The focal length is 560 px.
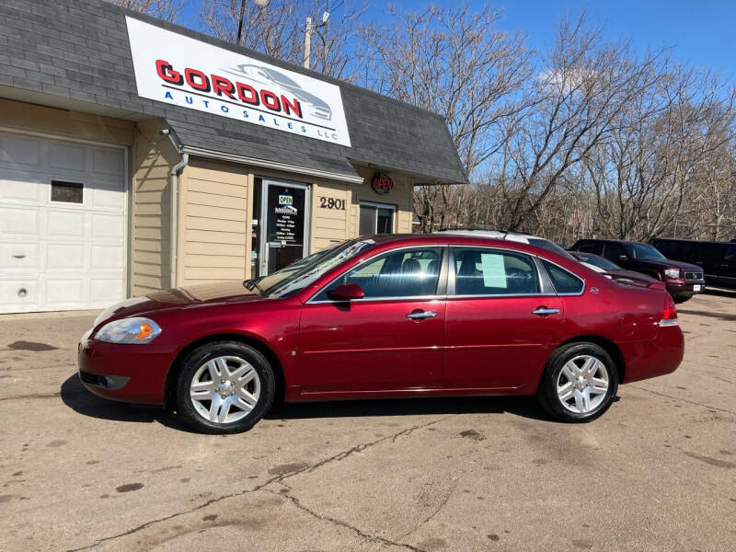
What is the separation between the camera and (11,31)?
7238 mm

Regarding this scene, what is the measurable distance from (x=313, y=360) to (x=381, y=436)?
80 centimetres

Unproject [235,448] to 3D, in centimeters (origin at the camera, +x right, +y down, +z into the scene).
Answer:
(-95, 123, 395)

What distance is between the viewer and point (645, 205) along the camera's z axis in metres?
25.9

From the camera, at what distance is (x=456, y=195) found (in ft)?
71.5

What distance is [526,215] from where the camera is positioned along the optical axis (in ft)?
78.7

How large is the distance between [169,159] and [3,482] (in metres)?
6.20

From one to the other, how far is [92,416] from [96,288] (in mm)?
5389

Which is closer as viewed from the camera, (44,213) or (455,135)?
(44,213)

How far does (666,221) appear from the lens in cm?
2525

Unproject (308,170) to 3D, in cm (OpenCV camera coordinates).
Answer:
(-106, -189, 995)

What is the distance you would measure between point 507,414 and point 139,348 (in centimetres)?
313

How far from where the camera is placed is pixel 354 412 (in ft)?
15.9

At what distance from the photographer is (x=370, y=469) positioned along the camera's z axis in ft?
12.1

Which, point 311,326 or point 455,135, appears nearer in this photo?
point 311,326

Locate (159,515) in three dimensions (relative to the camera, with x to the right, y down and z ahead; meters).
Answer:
(-1.13, 1.29, 3.00)

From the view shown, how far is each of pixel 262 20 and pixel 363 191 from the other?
11.5 metres

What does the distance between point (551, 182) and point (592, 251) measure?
6157 mm

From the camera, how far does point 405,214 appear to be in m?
14.2

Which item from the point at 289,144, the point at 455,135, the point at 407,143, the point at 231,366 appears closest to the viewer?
the point at 231,366

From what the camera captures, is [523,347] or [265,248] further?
[265,248]

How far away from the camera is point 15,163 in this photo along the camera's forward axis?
26.9ft

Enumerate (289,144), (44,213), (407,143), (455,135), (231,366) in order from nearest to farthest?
(231,366) → (44,213) → (289,144) → (407,143) → (455,135)
